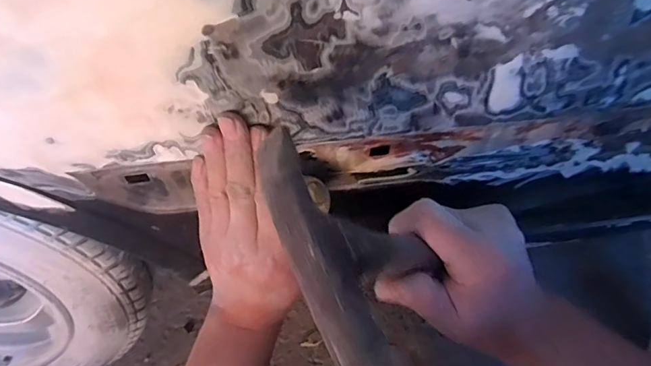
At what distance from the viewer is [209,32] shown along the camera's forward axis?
21.9 cm

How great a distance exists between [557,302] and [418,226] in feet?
0.391

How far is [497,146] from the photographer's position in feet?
1.106

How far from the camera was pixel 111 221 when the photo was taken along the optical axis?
0.342m

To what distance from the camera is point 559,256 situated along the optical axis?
88.0 cm

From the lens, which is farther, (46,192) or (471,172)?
(471,172)

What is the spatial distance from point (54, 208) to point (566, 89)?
34.5 cm

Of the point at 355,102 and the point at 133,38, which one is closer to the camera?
the point at 133,38

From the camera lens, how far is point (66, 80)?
226 mm

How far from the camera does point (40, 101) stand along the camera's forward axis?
233 mm

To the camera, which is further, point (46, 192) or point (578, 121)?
point (578, 121)

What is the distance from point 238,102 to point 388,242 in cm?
11.6

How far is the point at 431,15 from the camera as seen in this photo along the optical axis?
0.234 metres

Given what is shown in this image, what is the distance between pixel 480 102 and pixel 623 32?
0.266 ft

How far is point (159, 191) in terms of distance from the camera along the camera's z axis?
32.0cm

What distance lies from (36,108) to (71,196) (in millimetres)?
84

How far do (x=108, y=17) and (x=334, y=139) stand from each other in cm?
15.0

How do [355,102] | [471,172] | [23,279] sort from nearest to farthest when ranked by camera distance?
[355,102] < [471,172] < [23,279]

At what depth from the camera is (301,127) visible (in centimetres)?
28.1

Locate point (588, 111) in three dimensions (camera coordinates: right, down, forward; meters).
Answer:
(0.176, -0.048, 0.318)

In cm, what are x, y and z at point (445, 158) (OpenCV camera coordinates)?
(8.7, -1.9, 34.0)

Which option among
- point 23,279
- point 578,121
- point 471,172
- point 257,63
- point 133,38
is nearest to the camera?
point 133,38

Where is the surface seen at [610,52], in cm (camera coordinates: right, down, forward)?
(16.5, -7.6, 27.6)
